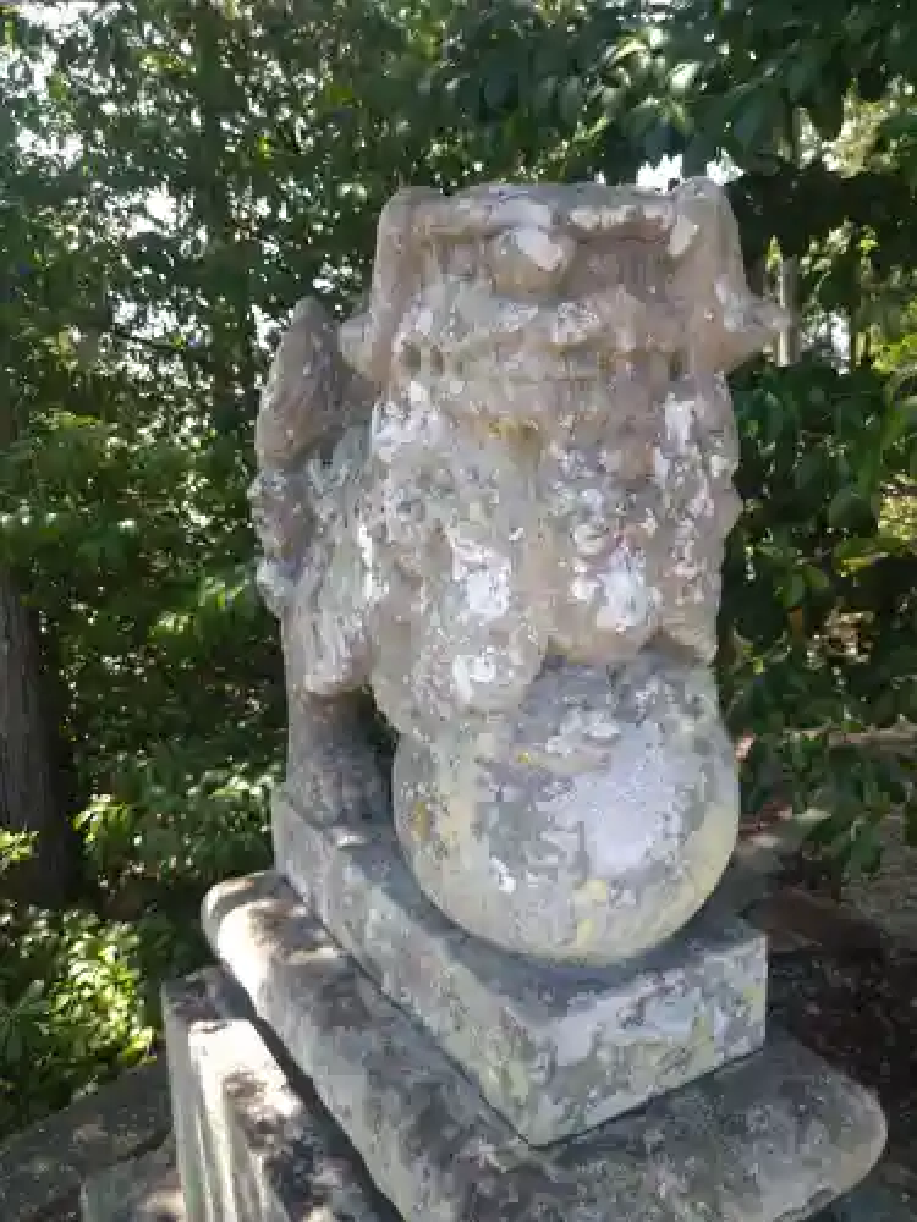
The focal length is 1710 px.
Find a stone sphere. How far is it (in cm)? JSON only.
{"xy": [575, 812], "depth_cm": 143.3}
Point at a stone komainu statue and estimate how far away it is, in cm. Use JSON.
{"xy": [517, 556], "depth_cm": 143.7}
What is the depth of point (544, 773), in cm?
145.0
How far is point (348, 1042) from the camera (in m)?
1.624
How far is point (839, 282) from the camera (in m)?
1.989
